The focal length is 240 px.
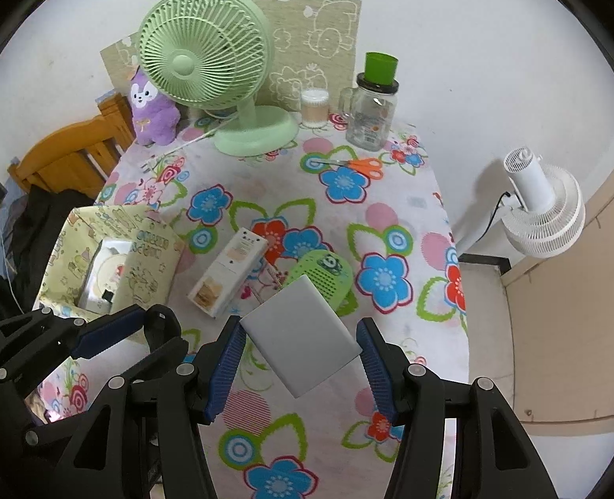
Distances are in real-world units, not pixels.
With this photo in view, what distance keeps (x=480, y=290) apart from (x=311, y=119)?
1212 mm

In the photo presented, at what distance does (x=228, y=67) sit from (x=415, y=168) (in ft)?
1.193

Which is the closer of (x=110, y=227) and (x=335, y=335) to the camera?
(x=335, y=335)

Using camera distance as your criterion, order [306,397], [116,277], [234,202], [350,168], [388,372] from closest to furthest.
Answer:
[388,372] < [306,397] < [116,277] < [234,202] < [350,168]

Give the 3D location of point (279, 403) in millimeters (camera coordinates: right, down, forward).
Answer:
(-31, 174, 237)

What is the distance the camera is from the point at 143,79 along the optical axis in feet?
1.129

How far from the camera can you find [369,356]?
3.71 inches

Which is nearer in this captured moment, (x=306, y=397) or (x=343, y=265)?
(x=306, y=397)

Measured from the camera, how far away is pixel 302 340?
0.102m

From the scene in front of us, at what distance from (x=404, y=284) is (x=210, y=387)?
290 mm

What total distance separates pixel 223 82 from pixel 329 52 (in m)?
0.264

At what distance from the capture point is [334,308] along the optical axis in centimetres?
28.5

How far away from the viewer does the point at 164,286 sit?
0.919ft

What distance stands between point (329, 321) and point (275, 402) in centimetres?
19.9

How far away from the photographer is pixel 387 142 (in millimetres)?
453

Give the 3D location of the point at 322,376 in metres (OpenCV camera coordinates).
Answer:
(0.007, 0.056, 0.097)

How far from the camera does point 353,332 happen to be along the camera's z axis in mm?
278

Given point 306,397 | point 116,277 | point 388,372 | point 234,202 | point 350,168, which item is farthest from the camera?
point 350,168

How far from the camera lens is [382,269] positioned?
0.318 meters

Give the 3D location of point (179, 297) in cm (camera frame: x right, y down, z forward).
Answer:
(-17.3, 6.4, 29.6)

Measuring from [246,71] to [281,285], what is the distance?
28.9 centimetres

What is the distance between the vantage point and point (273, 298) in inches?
4.29
